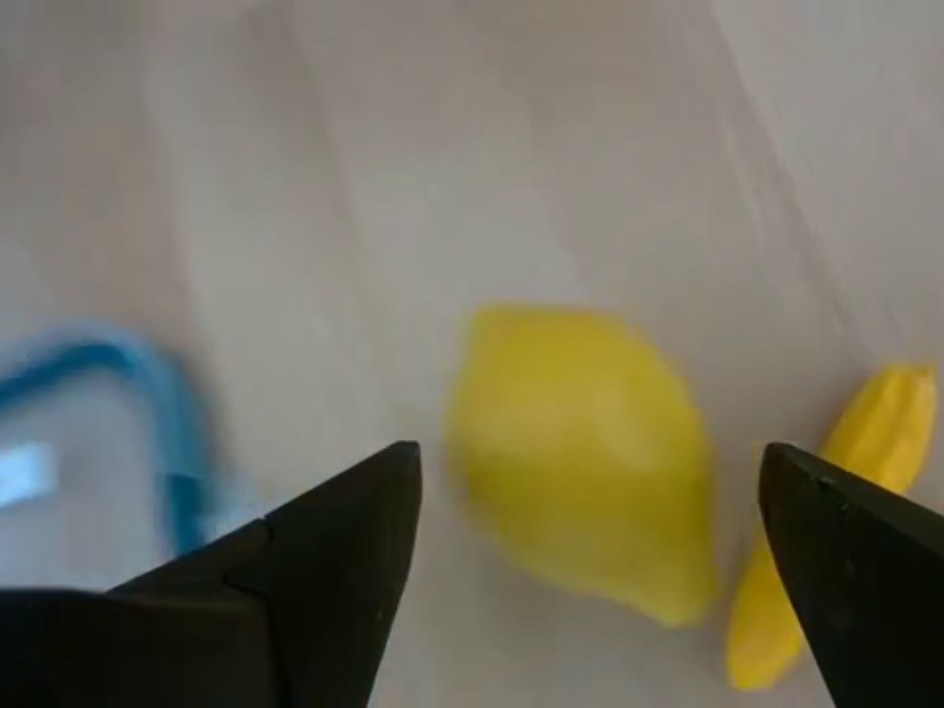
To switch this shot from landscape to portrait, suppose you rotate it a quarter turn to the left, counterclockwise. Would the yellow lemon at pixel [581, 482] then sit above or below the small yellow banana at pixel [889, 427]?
Below
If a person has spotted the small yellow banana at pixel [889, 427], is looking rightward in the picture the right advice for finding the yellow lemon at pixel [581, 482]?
No
